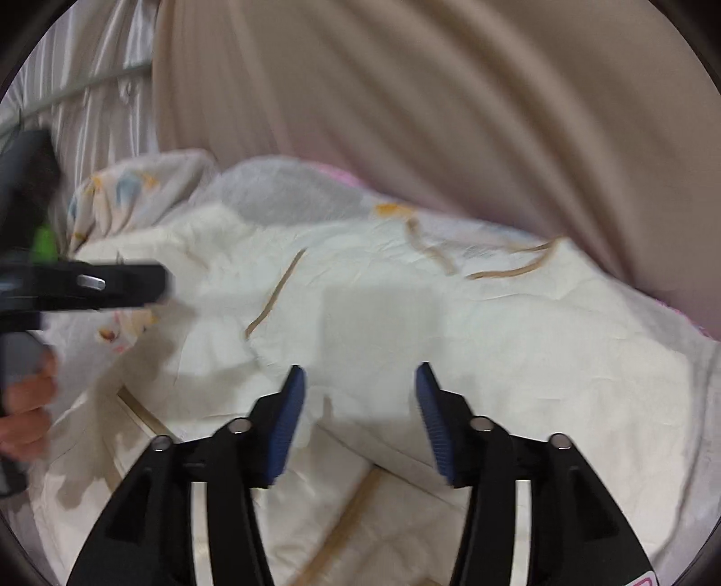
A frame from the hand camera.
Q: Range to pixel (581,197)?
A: The camera sees pixel (581,197) at a depth of 0.232 m.
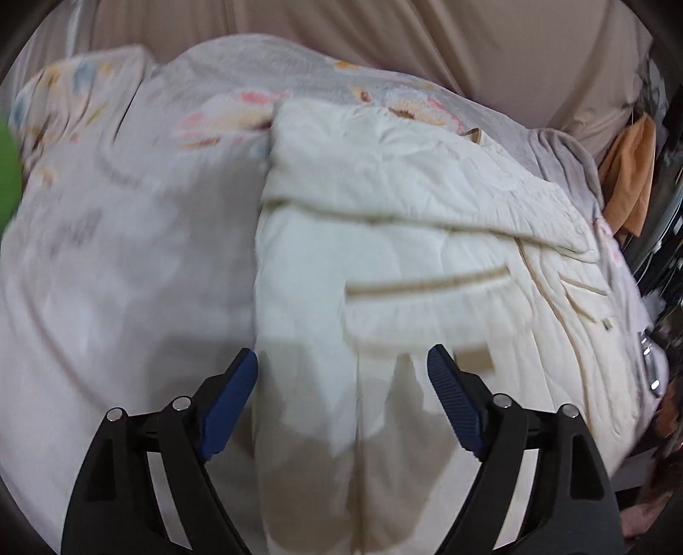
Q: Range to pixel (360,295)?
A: The camera sees pixel (360,295) at a depth of 0.153 m.
